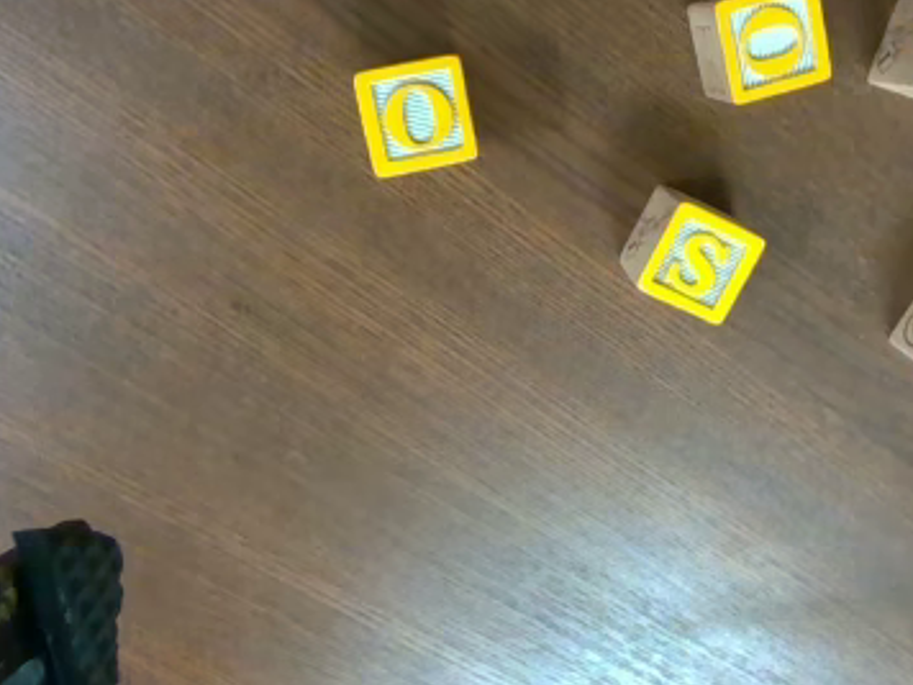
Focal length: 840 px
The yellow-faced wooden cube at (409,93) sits 0.23 meters from the camera.
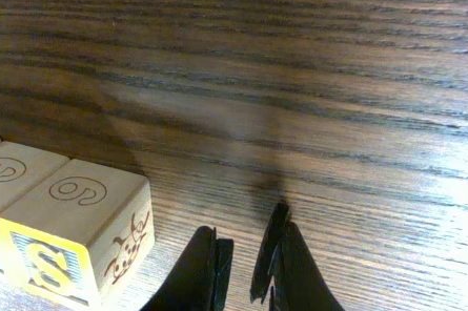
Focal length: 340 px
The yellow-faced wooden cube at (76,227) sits 0.09 meters from the camera.
